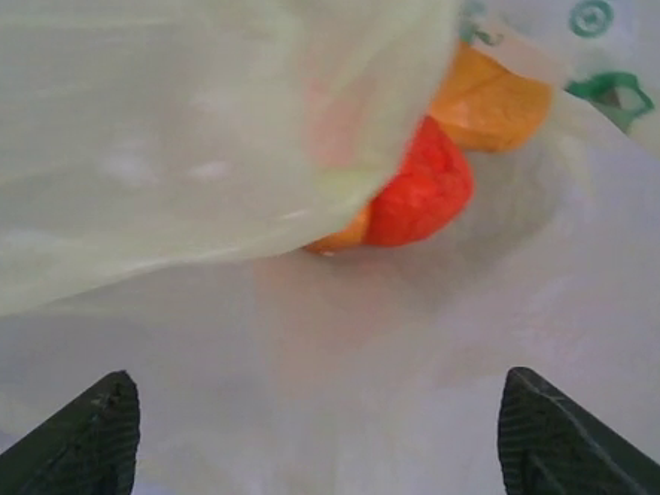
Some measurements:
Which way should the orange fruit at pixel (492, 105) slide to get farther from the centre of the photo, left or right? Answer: Right
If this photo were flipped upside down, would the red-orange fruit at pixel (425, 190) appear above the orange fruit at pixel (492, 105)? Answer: Yes
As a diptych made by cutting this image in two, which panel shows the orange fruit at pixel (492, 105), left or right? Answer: Right
